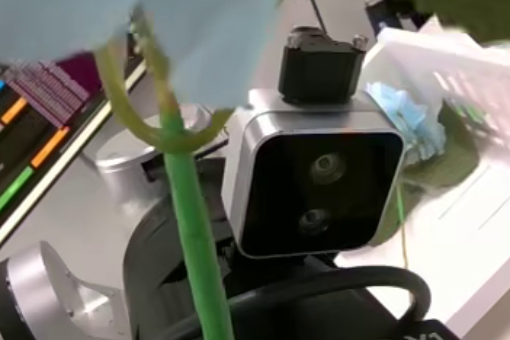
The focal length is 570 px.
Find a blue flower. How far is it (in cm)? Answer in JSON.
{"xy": [409, 108], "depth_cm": 60.1}
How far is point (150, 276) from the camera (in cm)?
20.7
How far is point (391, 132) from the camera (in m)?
0.15
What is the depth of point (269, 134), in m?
0.14
